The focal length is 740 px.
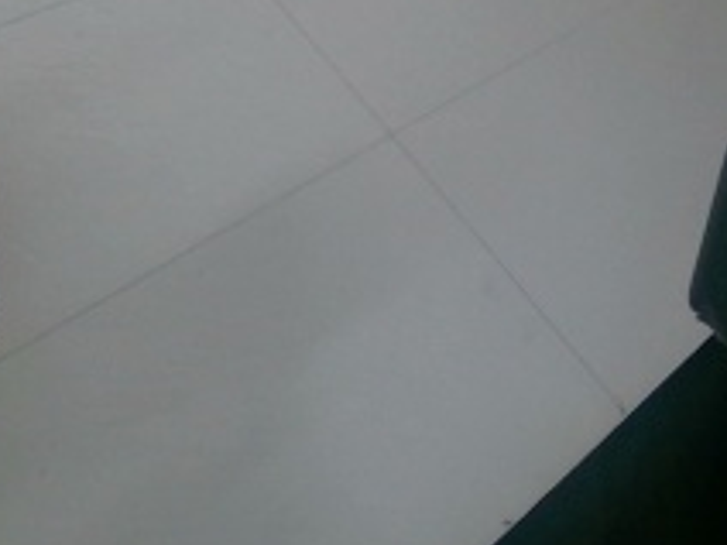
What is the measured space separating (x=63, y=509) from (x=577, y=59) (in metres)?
0.22

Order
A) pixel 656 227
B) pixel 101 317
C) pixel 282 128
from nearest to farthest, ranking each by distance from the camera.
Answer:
pixel 101 317, pixel 282 128, pixel 656 227

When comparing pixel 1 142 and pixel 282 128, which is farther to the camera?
pixel 282 128

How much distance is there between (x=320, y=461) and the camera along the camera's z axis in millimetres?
187

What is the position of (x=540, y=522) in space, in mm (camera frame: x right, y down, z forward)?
(45, 64, 200)

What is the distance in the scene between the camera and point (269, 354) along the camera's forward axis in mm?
195

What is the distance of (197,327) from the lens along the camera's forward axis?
192 millimetres

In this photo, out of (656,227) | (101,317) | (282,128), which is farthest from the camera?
(656,227)

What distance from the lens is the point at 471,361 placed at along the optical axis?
0.21 metres

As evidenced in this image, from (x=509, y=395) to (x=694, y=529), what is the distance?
65 millimetres

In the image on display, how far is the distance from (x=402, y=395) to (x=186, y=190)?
0.08 meters

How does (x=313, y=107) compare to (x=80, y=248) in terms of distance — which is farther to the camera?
(x=313, y=107)

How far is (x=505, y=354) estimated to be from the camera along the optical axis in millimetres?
216

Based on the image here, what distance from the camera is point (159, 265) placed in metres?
0.20

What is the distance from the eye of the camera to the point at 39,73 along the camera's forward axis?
0.21m

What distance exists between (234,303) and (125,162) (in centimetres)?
5.2

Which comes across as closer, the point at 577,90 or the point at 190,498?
the point at 190,498

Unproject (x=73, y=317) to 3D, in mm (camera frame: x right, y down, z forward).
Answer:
(-74, 11, 183)

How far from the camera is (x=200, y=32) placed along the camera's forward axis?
0.759ft

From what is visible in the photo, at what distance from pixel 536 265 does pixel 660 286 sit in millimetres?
42

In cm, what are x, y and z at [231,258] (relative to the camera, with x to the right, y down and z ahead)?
(-3.7, -0.4, 20.2)

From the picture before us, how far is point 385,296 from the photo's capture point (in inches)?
8.34
